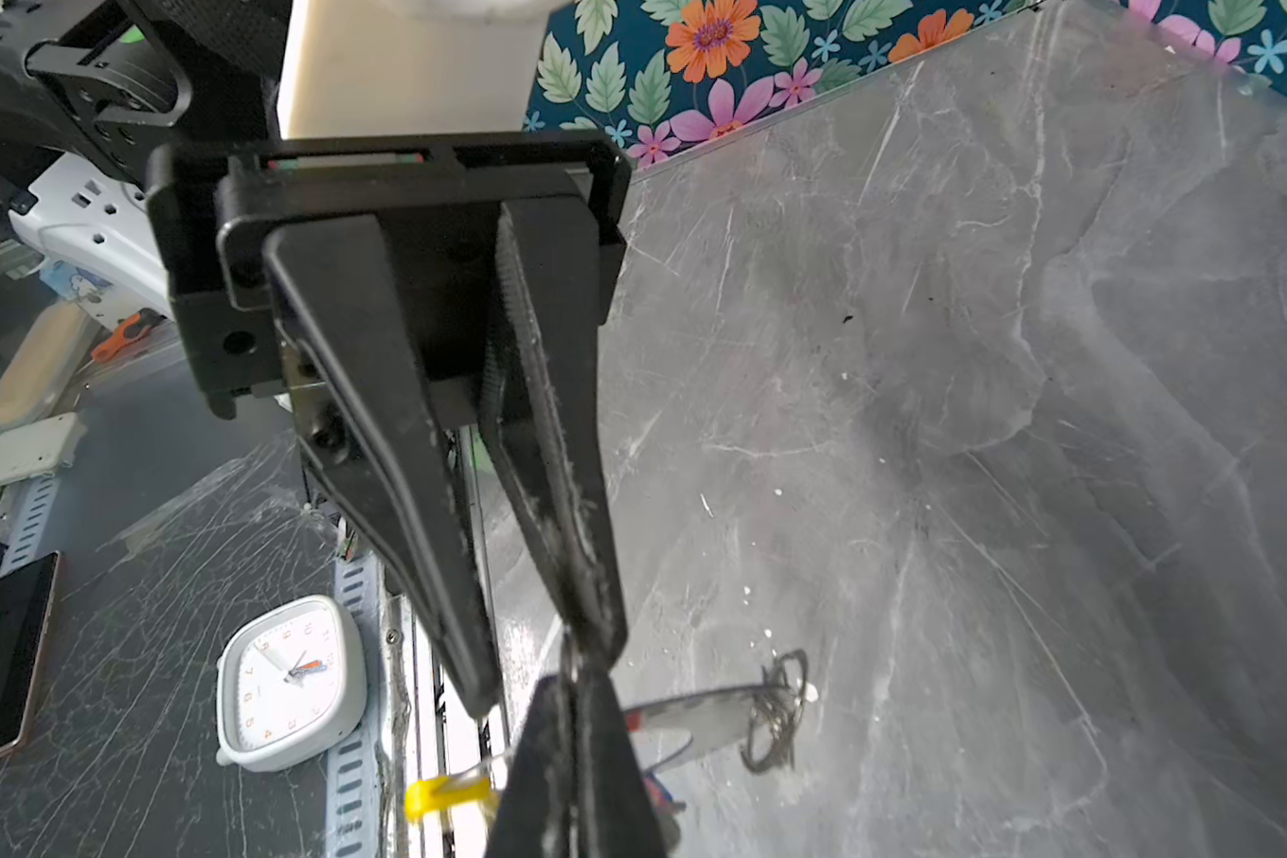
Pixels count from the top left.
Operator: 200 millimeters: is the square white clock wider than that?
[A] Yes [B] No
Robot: B
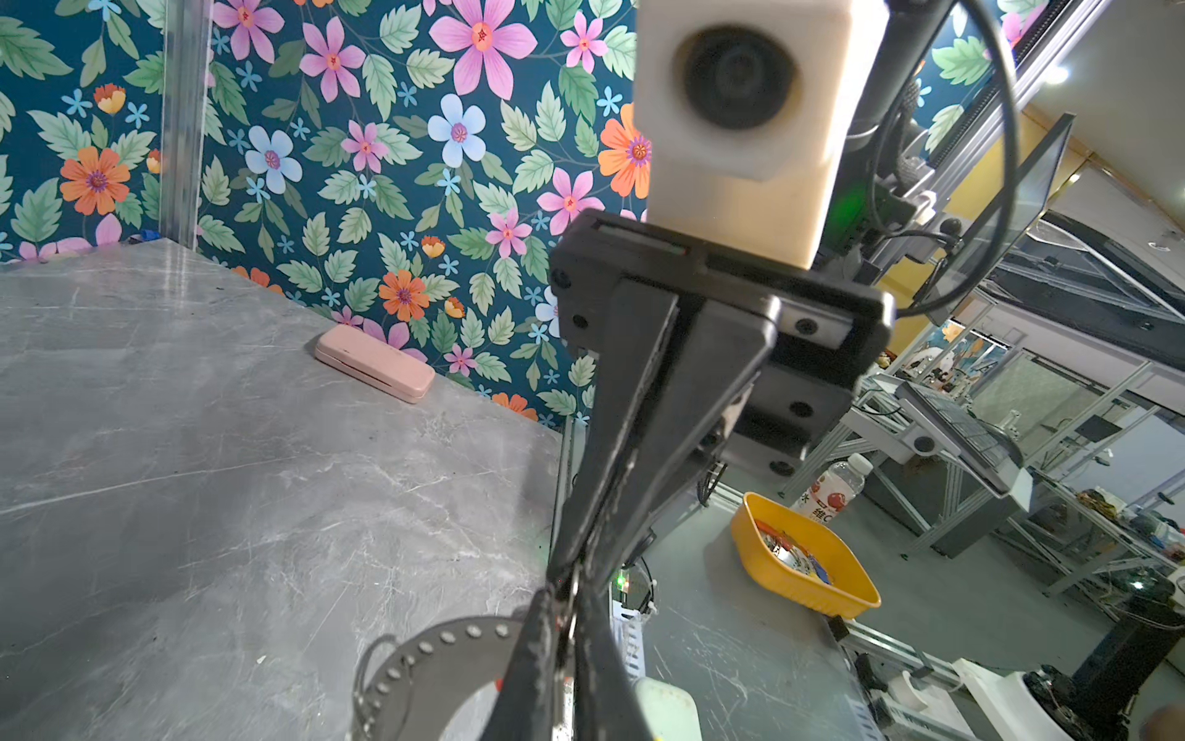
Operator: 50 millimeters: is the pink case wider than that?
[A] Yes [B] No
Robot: A
